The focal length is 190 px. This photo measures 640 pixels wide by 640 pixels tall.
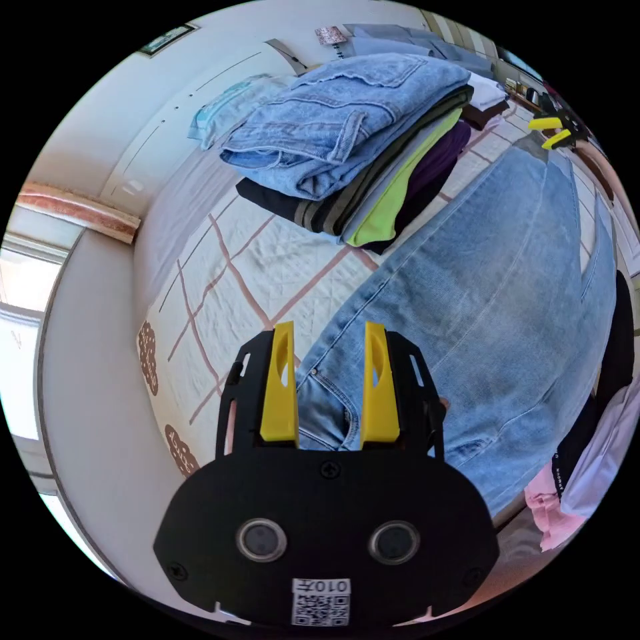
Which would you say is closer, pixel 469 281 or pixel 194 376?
pixel 469 281

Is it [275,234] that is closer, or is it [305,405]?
[305,405]

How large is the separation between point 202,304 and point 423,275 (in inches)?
21.32

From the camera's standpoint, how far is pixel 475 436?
0.192 metres

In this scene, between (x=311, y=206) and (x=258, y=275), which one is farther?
(x=258, y=275)

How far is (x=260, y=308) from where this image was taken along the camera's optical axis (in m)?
0.387

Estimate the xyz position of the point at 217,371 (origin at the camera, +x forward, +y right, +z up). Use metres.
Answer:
(0.418, -0.265, -0.112)

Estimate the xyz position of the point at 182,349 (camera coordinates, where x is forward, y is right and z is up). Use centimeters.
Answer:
(48.6, -44.3, -7.3)

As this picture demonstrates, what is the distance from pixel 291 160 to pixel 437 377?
34.2cm

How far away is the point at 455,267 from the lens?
0.239 metres

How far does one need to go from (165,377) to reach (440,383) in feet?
2.625

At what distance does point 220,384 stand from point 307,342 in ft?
0.865

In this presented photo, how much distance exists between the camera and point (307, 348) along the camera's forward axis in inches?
13.35

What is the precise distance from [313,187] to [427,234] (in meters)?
0.196

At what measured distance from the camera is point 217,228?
1.621 feet

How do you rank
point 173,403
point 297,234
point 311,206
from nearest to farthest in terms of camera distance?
point 311,206 → point 297,234 → point 173,403

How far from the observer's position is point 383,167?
19.4cm

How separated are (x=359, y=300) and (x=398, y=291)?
0.062m

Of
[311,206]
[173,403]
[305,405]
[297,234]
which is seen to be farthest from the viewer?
[173,403]

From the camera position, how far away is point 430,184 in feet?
0.873

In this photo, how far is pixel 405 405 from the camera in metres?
0.070

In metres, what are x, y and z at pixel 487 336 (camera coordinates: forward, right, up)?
(0.204, 0.232, -0.014)

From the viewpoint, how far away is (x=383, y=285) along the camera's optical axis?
0.275m
